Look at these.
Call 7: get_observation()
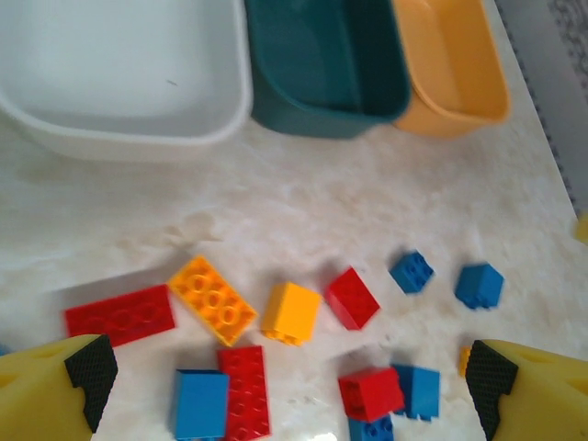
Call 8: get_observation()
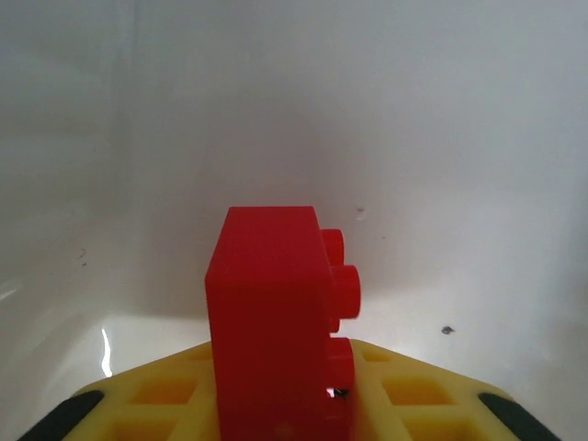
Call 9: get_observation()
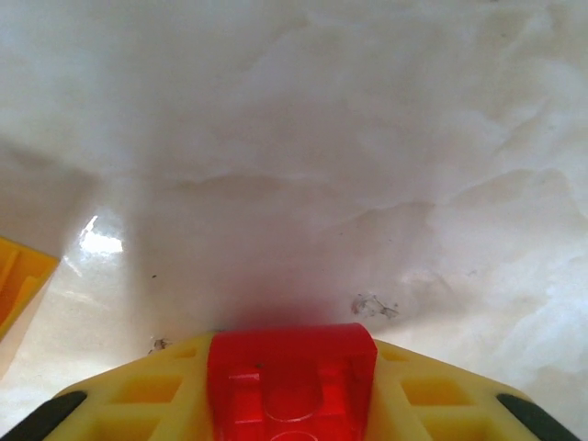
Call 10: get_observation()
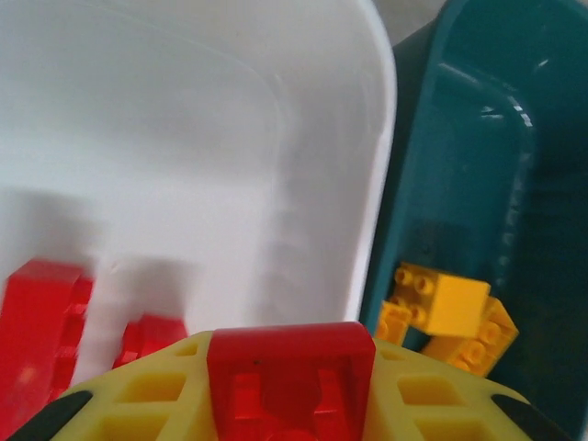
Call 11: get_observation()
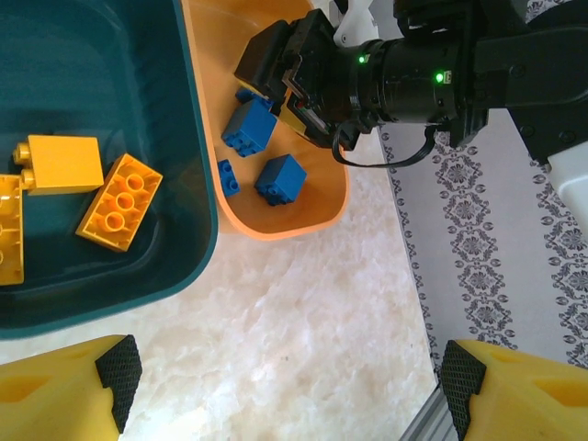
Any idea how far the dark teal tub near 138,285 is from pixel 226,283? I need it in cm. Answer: 10.5
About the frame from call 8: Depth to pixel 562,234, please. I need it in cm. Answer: 10.5
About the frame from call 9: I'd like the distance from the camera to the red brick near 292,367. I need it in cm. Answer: 7.2
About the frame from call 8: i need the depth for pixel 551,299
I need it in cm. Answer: 11.0
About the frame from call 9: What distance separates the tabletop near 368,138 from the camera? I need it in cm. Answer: 7.5
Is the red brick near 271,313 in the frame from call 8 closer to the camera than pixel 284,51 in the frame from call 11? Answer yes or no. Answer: Yes.
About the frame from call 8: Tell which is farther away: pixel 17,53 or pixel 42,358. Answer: pixel 42,358
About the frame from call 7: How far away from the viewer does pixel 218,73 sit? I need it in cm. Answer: 31.3
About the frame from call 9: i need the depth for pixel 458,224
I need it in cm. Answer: 8.8
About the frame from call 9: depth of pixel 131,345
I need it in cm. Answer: 9.0
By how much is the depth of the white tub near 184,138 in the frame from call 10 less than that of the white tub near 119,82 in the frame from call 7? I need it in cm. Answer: 13.1
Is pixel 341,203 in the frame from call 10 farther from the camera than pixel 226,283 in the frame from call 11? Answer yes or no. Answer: No.
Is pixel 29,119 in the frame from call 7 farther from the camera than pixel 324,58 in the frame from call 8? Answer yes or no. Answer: Yes.
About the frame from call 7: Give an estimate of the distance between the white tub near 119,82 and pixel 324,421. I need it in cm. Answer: 32.5
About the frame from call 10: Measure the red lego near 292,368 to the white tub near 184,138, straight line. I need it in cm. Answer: 12.5
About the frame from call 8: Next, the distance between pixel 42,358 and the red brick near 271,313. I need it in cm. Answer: 8.8
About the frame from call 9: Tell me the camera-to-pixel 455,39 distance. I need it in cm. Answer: 6.8
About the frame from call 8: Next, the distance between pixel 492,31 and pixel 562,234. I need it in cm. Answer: 6.1
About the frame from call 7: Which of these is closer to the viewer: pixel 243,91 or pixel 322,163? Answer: pixel 243,91
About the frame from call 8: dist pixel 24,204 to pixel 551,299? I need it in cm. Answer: 15.3
